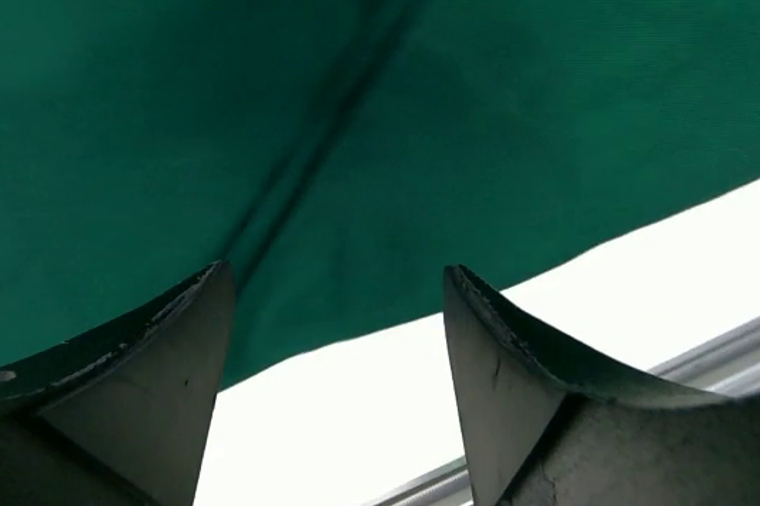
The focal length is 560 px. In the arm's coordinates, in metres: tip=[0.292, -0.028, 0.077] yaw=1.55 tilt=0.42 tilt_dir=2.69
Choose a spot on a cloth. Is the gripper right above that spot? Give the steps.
Cloth: at (334, 104)
Spot straight below the gripper: (314, 175)
Offset right in the image ≈ 0.008 m
Offset up in the image ≈ 0.026 m
Image right, in the arm's axes = (cos(yaw), sin(yaw)) = (cos(1.55), sin(1.55)) = (0.021, 1.000)
Image up, in the arm's axes = (-sin(yaw), cos(yaw)) = (-1.000, 0.021)
Move = offset right * image right + offset up * image up = 0.008 * (0.021, 1.000) + 0.026 * (-1.000, 0.021) = (-0.026, 0.009) m
Target = tip + move = (0.292, -0.028) + (-0.026, 0.009) = (0.266, -0.019) m
Distance to move = sqrt((-0.026)^2 + 0.009^2) = 0.028 m
Lined up (within 0.02 m)? 0.028 >= 0.02, so no
